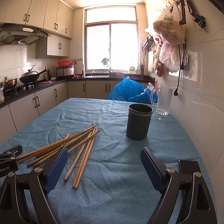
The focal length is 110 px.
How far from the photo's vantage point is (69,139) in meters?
0.303

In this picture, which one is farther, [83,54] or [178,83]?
[83,54]

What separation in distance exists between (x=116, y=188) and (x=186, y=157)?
235 mm

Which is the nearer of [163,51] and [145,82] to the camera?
[163,51]

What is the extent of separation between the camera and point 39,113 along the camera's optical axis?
43.37 inches

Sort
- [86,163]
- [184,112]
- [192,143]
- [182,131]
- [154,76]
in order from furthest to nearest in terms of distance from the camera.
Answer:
[154,76] → [184,112] → [182,131] → [192,143] → [86,163]

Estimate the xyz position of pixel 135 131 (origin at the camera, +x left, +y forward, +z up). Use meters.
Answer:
(-0.074, 0.323, -0.060)

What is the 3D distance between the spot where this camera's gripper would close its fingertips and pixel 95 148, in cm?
17.5

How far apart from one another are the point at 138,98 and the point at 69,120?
19.48 inches

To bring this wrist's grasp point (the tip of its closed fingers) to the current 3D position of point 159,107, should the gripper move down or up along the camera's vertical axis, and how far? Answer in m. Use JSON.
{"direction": "up", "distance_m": 0.071}

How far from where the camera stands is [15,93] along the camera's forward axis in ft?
2.705

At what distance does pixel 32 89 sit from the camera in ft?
3.150

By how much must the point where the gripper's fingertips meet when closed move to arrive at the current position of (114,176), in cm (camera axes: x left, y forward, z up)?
(-1.7, 7.5, -9.6)

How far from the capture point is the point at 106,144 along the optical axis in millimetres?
307

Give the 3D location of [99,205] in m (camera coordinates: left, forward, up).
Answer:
(0.018, 0.133, -0.168)

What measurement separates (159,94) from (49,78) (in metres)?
1.877

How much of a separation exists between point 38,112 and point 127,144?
1.235 m

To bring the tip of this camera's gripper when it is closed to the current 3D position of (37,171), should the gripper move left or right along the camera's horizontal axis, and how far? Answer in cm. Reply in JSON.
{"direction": "left", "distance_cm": 5.2}

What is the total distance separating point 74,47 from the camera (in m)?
1.894

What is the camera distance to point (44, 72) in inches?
64.12

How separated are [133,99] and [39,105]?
3.614ft

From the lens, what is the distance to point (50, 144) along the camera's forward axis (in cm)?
28.0

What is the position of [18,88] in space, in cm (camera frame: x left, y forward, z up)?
(136.2, 106.5, 38.4)

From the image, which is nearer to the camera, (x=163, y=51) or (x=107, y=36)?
(x=163, y=51)

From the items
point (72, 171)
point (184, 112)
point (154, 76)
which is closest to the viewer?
point (72, 171)

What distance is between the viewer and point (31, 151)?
23.4 centimetres

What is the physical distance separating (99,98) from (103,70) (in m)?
0.811
